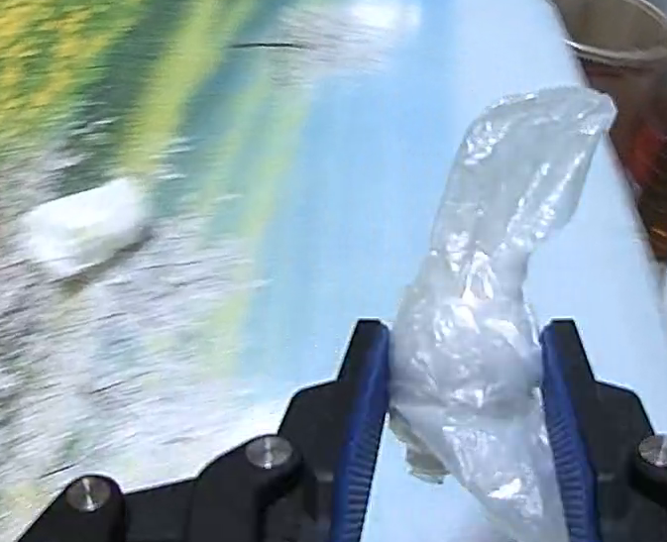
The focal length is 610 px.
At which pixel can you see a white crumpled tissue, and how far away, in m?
(89,219), 0.292 m

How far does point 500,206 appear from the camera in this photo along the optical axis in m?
0.126

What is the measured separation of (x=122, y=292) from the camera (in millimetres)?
286

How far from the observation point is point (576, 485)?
8.1 cm

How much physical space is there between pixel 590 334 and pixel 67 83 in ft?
1.239

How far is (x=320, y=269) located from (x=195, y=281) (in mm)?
61

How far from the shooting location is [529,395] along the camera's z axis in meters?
0.111

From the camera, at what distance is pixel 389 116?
36.4cm

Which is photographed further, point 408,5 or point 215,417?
point 408,5

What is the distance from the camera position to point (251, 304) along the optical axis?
28.1 cm

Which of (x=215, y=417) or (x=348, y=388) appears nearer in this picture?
(x=348, y=388)

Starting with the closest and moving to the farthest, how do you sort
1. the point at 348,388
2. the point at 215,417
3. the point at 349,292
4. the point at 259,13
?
1. the point at 348,388
2. the point at 215,417
3. the point at 349,292
4. the point at 259,13

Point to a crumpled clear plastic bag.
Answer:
(497,262)

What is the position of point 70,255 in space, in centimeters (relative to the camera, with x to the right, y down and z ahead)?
(-13.1, -0.4, 28.3)

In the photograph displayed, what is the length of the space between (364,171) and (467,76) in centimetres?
11.9

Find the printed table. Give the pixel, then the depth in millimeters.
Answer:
(239,144), 352 millimeters

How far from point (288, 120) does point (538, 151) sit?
255mm

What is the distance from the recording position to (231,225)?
0.311m

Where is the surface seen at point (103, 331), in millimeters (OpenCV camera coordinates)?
(-109, 31, 272)

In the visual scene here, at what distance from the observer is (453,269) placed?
0.123 meters
